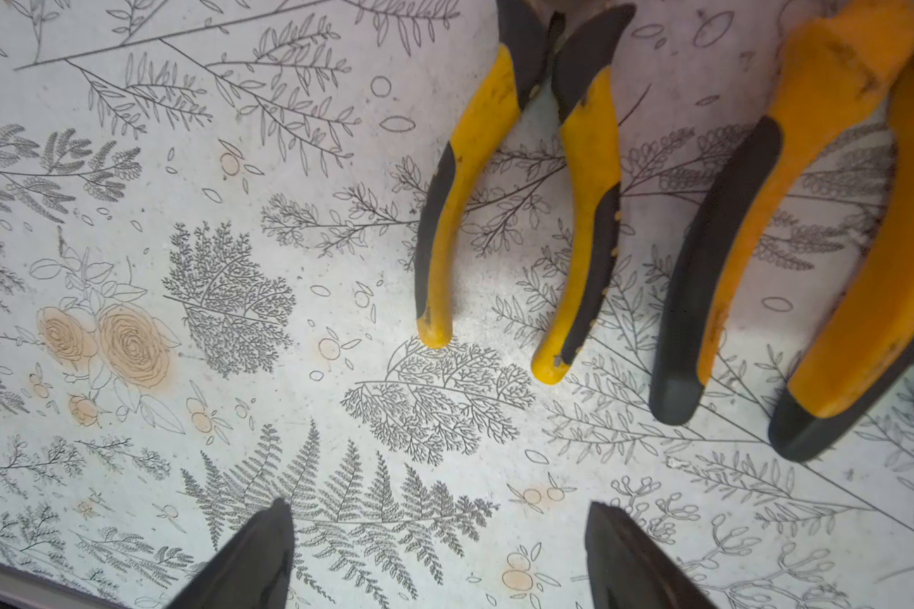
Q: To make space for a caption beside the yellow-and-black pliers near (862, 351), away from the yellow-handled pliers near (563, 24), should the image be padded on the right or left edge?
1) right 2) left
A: 1
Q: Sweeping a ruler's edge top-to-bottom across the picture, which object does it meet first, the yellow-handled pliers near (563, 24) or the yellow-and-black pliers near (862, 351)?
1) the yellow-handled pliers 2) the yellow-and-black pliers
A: 1
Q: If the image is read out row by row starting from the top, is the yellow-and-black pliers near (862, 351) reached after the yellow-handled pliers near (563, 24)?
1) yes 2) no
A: 1
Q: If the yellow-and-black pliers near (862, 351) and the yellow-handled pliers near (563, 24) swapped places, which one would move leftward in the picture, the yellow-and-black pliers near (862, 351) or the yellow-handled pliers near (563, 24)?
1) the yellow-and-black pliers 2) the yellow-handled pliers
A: 1
